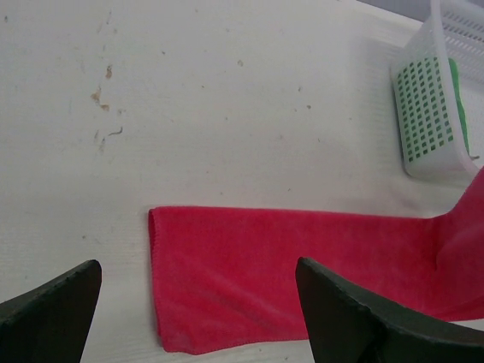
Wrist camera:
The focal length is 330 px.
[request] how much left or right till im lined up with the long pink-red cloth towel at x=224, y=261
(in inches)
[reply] 0.6 inches right
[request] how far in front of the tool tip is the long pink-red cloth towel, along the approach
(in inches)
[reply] About 4.2 inches
